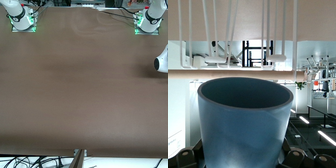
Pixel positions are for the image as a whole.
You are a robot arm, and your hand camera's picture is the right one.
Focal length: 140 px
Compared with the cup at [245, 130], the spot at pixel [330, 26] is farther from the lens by 33.8 centimetres.
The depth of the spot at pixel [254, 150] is 9.1 centimetres.
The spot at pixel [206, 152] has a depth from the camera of 10.5 centimetres.
